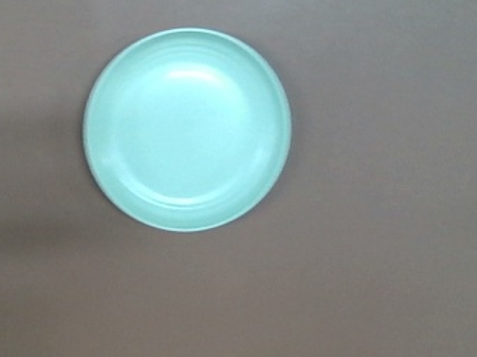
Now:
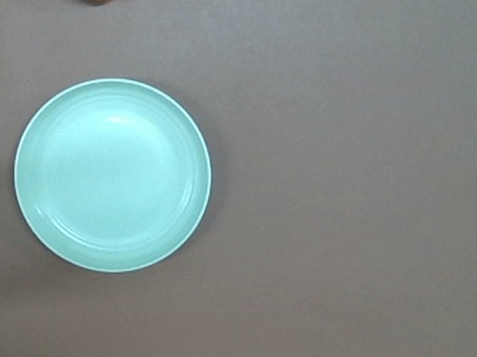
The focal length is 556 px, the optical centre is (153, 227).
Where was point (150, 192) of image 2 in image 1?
[221, 154]
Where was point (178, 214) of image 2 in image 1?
[247, 180]
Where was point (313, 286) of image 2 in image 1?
[368, 270]
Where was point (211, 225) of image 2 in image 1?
[276, 196]
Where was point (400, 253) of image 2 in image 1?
[461, 248]
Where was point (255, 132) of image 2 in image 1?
[337, 105]
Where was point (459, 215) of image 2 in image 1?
out of view
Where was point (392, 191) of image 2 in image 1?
[466, 184]
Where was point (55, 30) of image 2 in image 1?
out of view
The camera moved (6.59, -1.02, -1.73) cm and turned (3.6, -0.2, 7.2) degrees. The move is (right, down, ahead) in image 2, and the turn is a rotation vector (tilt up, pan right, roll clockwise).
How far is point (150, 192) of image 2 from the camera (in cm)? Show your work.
Match in image 1: (221, 154)
Lens distortion: small
Without the rotation = (221, 154) rotated by (-3.6, 0.2, -7.2) degrees = (215, 181)
Shift in x = 215 - 150 = 65 px
Pixels from centre = 215 - 153 = 62 px
Depth = (focal length * move right - pixels from centre * move ahead) / shift = (556 * 6.59 - 62 * (-1.73)) / 65 = (3664.04 - (-107.26)) / 65 = 3771.3 / 65 = 58.0 cm
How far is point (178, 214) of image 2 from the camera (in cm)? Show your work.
Match in image 1: (247, 180)
Lens distortion: small
Without the rotation = (247, 180) rotated by (-3.6, 0.2, -7.2) degrees = (244, 203)
Shift in x = 244 - 178 = 66 px
Pixels from centre = 244 - 153 = 91 px
Depth = (focal length * move right - pixels from centre * move ahead) / shift = (556 * 6.59 - 91 * (-1.73)) / 66 = (3664.04 - (-157.43)) / 66 = 3821.47 / 66 = 57.9 cm
